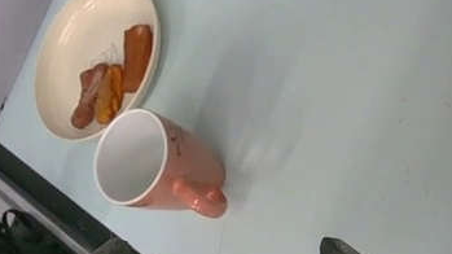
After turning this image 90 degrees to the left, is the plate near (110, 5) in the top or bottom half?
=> bottom
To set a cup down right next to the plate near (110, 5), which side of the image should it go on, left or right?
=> left
